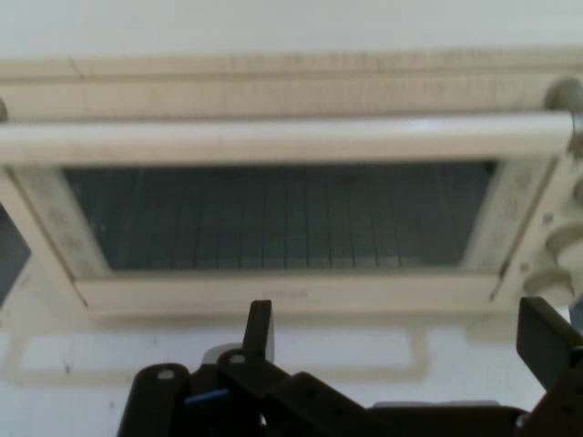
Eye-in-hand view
- point (463, 270) → point (451, 140) length (mm): 155
- distance camera to point (154, 329) (mm): 532
- camera range to point (463, 270) (mm): 459
- measured depth of point (371, 114) (mm): 379
- point (31, 123) distance to camera (mm): 376
- camera range to point (151, 34) (mm): 357
- measured distance point (151, 34) to point (362, 332) (mm): 319
